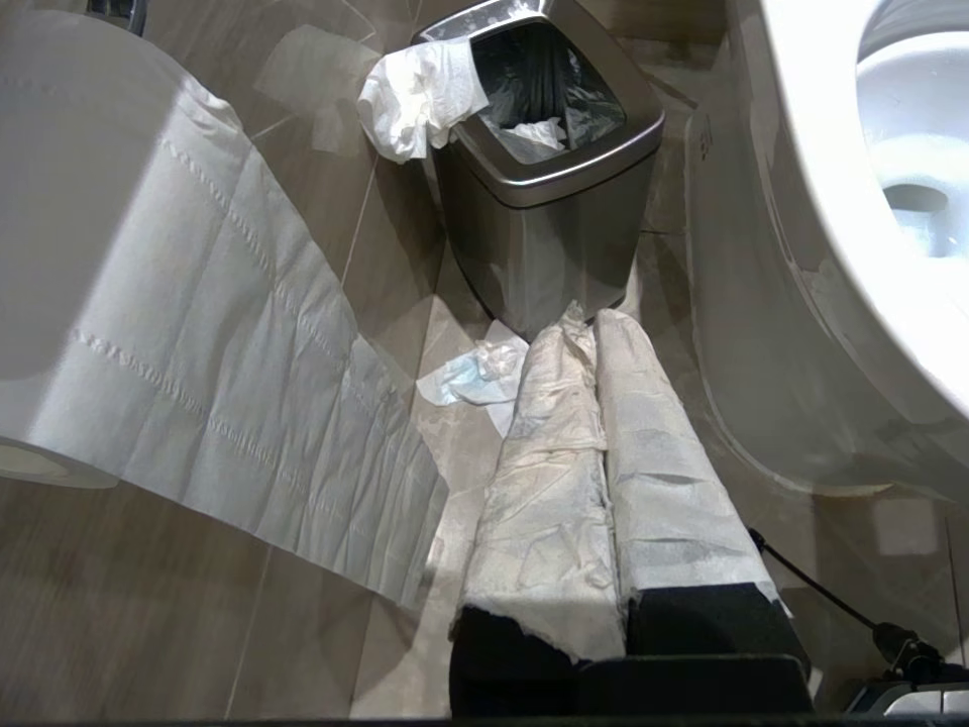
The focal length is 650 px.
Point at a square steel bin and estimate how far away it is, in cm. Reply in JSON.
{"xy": [545, 202], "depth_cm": 58.1}
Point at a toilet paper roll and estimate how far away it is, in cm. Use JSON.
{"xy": [30, 251], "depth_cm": 14.3}
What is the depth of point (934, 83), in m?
0.546
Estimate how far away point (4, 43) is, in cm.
15.8
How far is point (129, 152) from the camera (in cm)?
15.8
